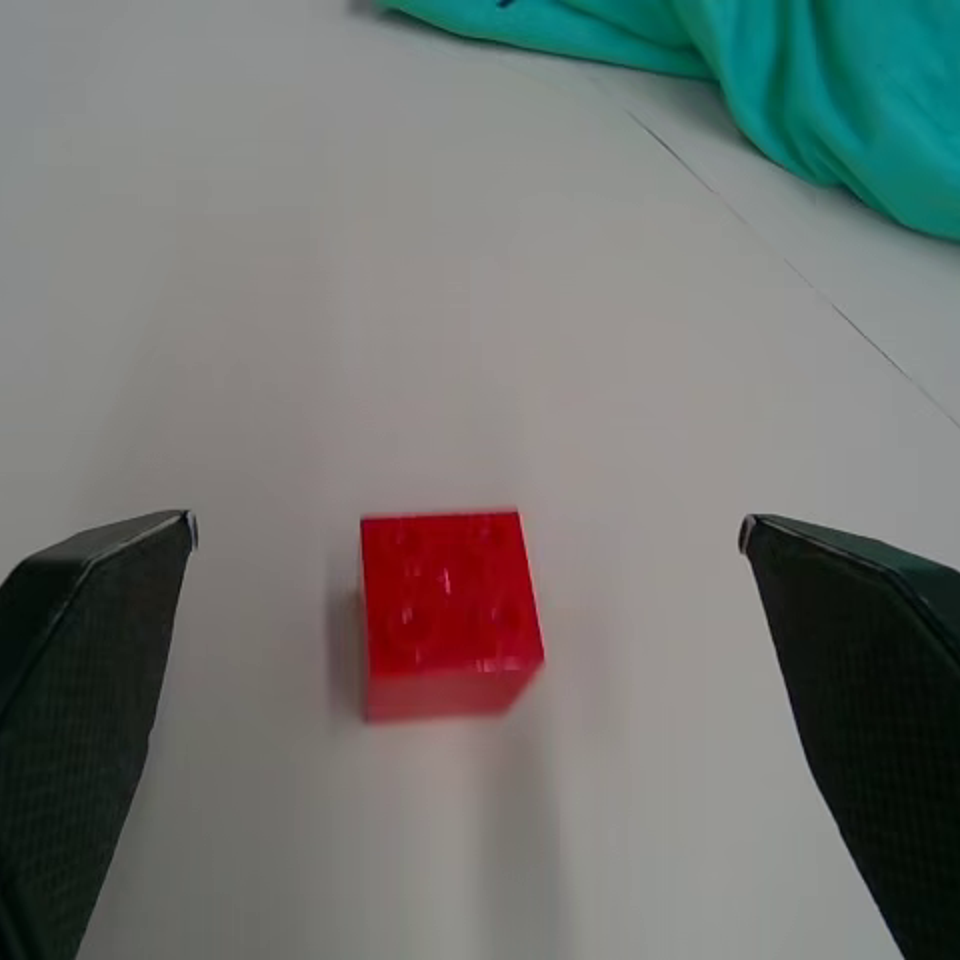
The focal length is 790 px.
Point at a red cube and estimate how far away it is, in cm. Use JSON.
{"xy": [447, 609], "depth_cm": 13.4}
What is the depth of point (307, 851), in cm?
14.4
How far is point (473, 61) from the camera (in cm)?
32.0
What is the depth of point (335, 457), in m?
0.195
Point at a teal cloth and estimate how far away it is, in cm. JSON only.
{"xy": [833, 113], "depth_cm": 28.0}
